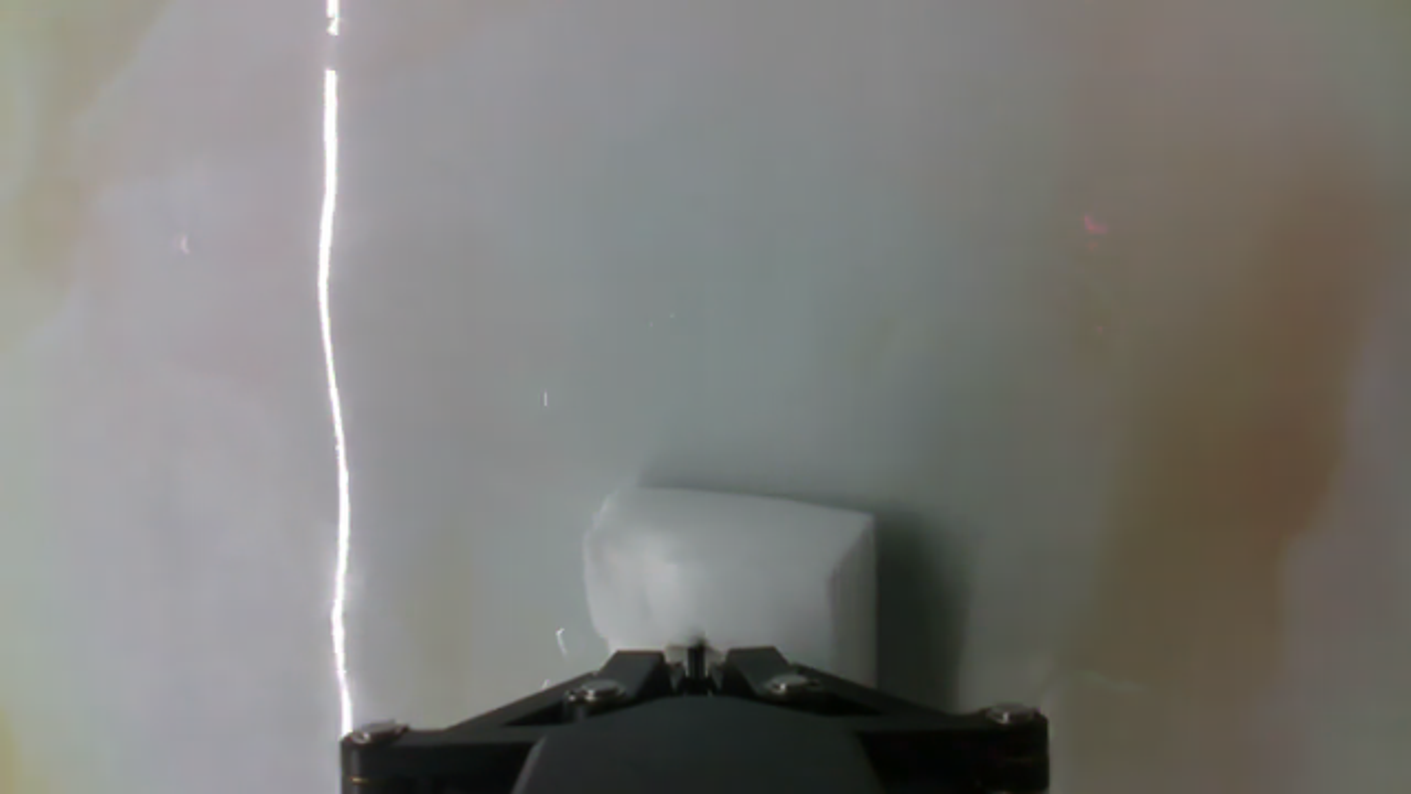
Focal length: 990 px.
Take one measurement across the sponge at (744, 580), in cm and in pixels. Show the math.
Physical span ≈ 7.8 cm
Edges: (583, 558), (875, 598)
Apparent span = √((875 - 583)² + (598 - 558)²) = 295 px
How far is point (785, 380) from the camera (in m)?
0.253
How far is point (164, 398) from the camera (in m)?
0.311
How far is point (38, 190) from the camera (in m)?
0.315
